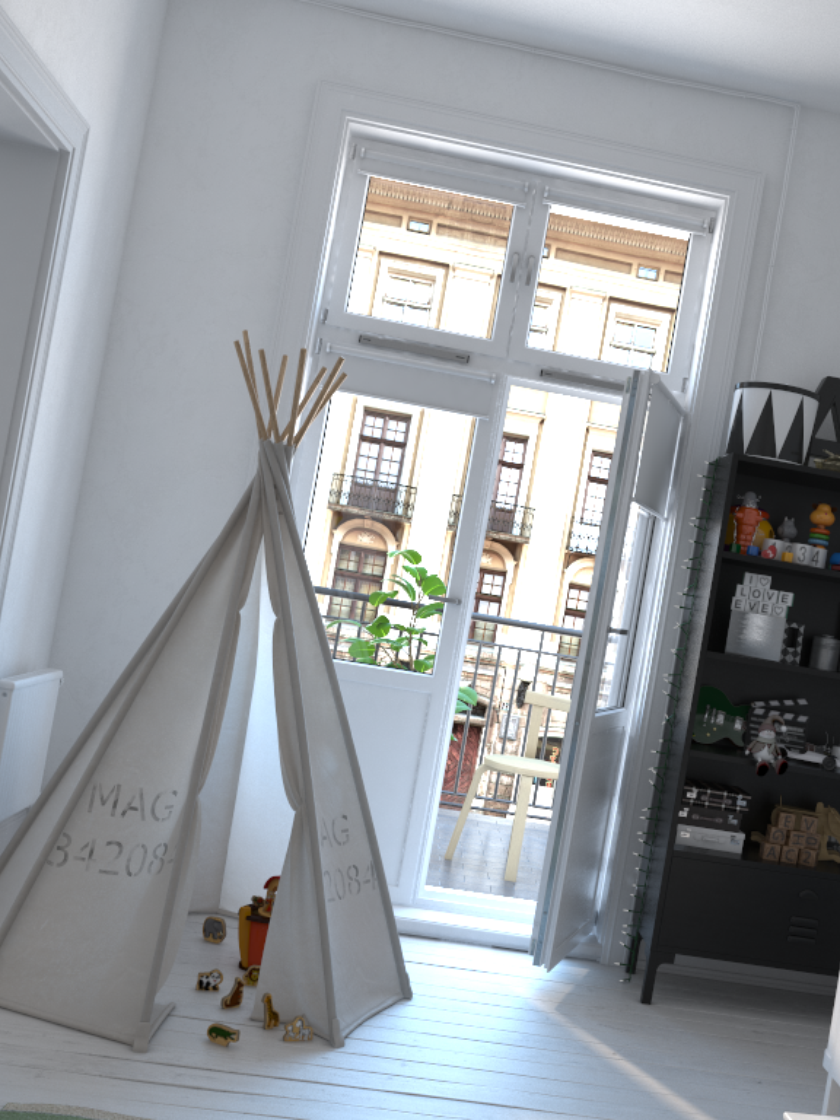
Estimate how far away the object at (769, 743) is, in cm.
391.4
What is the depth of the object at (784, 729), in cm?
419.0
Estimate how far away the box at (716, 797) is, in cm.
408.6
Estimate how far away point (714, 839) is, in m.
4.05
